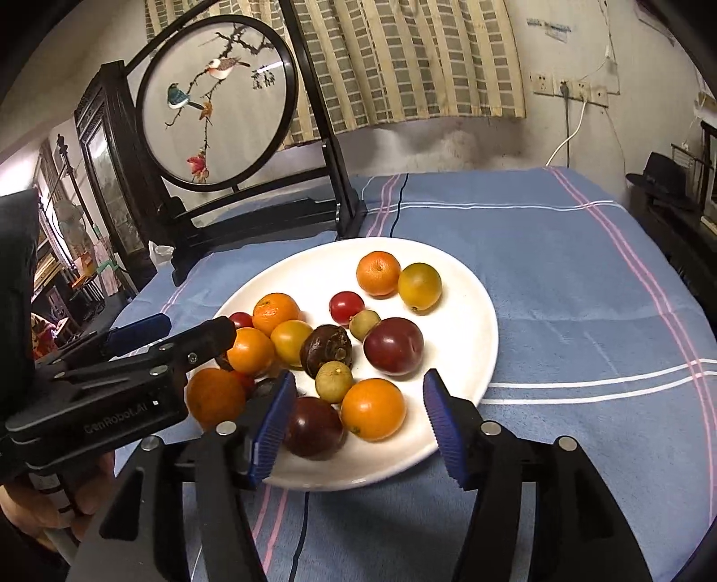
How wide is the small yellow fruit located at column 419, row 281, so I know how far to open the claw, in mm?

37mm.

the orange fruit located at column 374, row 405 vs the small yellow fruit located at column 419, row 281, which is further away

The small yellow fruit.

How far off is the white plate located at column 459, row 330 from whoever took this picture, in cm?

20.4cm.

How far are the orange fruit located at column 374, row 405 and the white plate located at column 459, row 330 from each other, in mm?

97mm.

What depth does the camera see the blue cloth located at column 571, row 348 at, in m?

0.172m.

